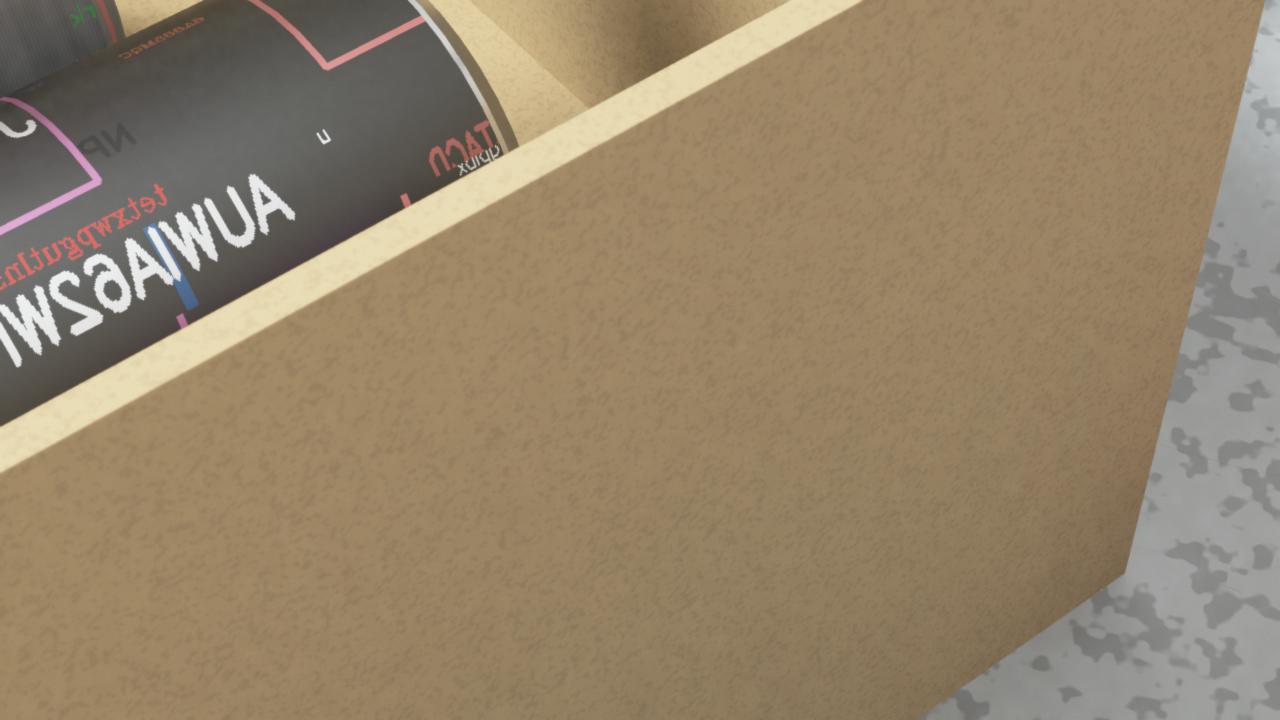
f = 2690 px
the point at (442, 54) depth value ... 43.1 cm
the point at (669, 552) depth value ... 34.7 cm
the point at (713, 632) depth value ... 36.9 cm
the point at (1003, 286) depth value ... 36.1 cm
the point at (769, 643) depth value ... 38.3 cm
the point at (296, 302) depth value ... 26.6 cm
